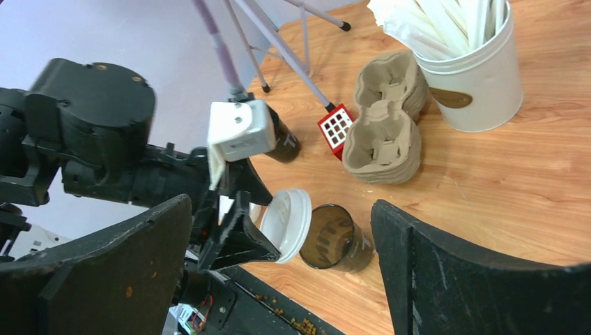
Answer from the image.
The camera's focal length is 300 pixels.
The hand is nearer to either the white lid at column 288, row 214 or the cup at column 472, row 80, and that one is the white lid.
